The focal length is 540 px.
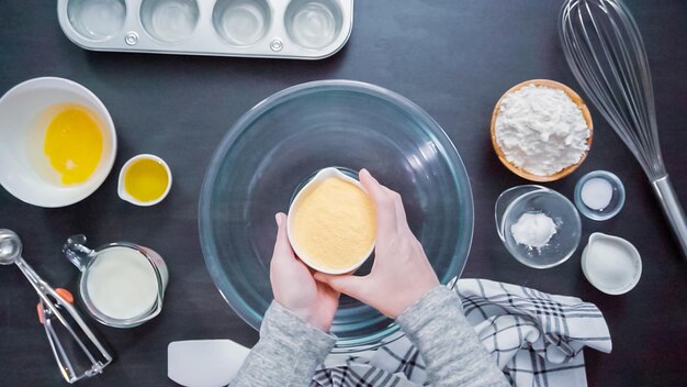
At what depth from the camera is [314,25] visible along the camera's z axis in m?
0.88

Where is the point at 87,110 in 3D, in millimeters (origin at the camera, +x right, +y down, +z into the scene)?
(-391, -127, 832)

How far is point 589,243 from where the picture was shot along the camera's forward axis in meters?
0.86

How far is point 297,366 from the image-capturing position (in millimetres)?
666

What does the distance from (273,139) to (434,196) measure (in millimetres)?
256

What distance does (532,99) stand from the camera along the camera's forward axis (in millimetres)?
811

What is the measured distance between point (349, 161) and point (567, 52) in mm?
393

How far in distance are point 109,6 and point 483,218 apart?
2.26 ft

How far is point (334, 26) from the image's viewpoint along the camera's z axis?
2.87 feet

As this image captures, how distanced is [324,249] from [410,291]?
0.41ft

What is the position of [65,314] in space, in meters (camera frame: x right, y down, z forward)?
(-0.44, 0.19, 0.87)

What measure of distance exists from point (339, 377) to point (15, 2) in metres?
0.78

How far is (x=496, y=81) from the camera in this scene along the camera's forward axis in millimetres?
874

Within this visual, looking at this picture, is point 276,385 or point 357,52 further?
point 357,52

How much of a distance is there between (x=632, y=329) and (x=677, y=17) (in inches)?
20.0

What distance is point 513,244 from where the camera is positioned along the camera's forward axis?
85cm

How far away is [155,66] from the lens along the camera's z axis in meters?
0.87

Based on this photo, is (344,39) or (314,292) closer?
(314,292)

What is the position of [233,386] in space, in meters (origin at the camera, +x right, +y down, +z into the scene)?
(-0.14, 0.24, 0.67)

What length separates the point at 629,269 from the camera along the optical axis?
86cm

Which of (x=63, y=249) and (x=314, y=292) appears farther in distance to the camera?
(x=63, y=249)
